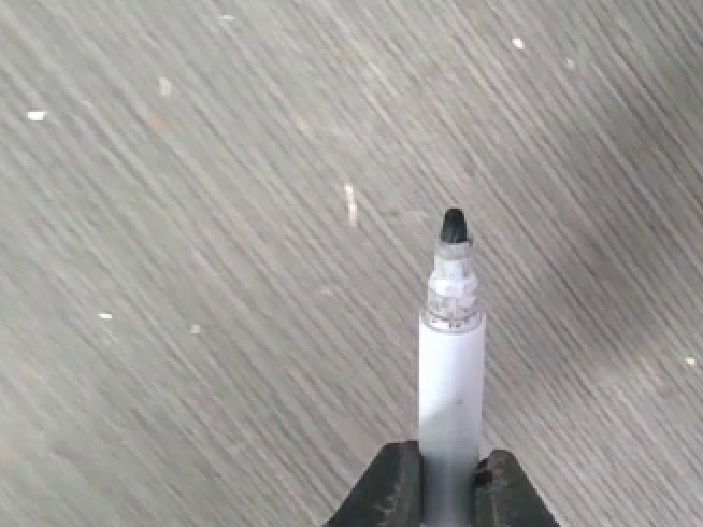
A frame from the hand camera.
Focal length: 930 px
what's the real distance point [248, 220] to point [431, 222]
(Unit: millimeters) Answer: approx. 43 mm
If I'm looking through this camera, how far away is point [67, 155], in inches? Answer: approx. 9.0 in
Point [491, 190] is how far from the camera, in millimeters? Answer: approx. 204 mm
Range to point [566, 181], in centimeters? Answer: approx. 19.8 cm
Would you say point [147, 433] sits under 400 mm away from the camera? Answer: yes
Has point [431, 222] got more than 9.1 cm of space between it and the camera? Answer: yes
